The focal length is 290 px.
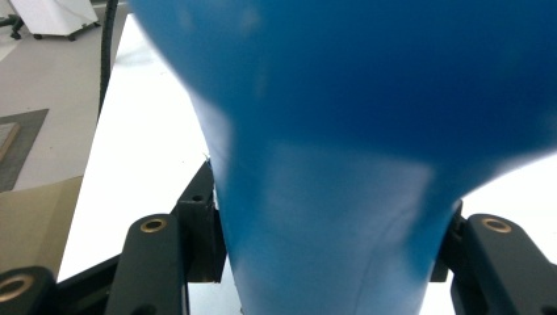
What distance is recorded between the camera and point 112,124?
10.54 inches

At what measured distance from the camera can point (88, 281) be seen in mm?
62

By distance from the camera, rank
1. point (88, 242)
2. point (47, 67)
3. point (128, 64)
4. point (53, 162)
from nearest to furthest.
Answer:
point (88, 242)
point (128, 64)
point (53, 162)
point (47, 67)

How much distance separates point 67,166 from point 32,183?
0.14m

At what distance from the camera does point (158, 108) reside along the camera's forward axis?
28.3 cm

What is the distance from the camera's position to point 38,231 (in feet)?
1.11

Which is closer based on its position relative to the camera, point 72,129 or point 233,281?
point 233,281

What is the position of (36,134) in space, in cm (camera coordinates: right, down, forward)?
(-123.2, -11.5, 144.3)

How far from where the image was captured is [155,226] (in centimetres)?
7.3

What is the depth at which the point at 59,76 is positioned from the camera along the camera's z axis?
6.293ft

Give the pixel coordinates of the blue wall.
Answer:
(342,197)

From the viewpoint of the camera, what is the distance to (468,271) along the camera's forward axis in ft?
0.22

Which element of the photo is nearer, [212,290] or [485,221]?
[485,221]

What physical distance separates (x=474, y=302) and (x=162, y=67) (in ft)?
1.21

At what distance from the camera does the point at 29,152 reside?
134.2cm

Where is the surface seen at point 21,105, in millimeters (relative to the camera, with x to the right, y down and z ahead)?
(-1505, -303, 1664)

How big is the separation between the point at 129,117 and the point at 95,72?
81.53 inches

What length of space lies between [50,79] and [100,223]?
89.79 inches
